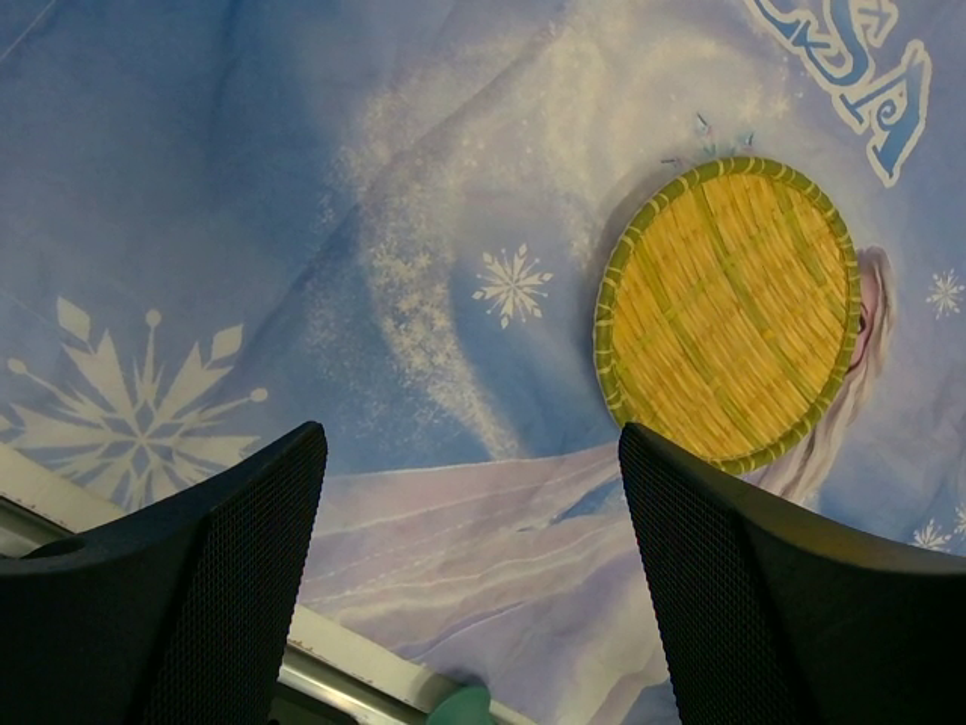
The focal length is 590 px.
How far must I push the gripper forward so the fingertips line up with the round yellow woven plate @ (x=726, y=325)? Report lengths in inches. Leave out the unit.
5.9
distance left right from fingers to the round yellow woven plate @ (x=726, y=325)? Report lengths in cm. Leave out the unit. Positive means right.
14.3
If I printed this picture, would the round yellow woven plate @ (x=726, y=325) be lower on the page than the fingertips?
no
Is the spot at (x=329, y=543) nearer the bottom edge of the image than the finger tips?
yes
